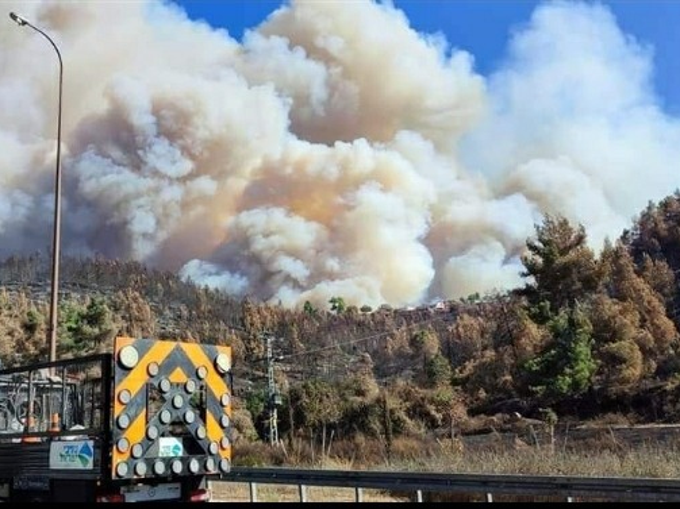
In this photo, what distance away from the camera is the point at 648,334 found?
65625 mm

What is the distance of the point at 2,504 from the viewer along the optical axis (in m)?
4.07

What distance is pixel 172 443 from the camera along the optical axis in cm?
1076

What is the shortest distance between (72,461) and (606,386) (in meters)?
51.2

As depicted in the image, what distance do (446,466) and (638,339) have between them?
165 feet

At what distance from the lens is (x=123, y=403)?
1031cm

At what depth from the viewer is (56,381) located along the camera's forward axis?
12.9 m

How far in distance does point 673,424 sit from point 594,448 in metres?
19.4

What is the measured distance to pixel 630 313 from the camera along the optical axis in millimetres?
66839

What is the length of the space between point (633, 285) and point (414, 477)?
234 feet

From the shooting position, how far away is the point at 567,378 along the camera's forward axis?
5273 cm

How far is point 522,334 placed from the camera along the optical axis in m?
65.4

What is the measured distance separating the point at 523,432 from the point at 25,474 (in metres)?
40.8

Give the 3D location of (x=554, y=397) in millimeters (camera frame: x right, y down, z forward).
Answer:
(15241, 10178, 56079)

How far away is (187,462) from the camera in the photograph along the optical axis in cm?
1082

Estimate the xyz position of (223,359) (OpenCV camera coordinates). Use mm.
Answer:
(-1751, 1587, 11693)

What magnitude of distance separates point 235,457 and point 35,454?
1717 cm

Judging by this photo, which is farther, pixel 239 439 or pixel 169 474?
pixel 239 439

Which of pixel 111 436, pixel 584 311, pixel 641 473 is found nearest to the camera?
pixel 111 436

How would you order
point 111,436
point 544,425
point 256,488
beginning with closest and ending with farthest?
point 111,436, point 256,488, point 544,425

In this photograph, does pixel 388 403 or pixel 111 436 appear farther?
pixel 388 403

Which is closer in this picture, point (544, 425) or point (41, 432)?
point (41, 432)

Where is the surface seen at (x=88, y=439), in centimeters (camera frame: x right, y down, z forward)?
(-338, 249, 1037)
